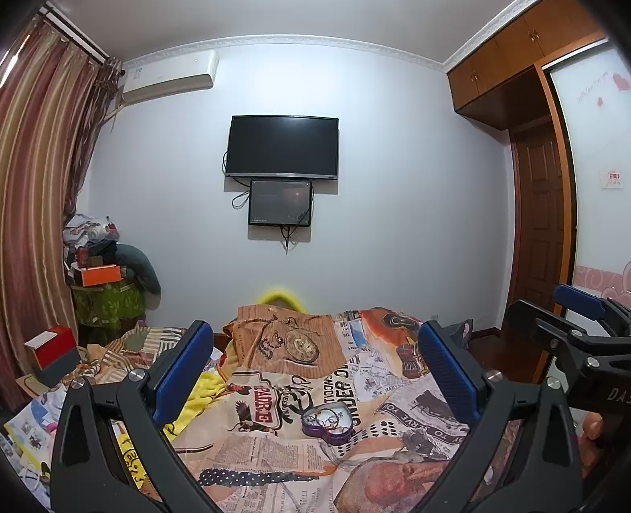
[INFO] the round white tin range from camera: no round white tin in view
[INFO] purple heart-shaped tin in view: yes
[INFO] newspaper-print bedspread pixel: [275, 456]
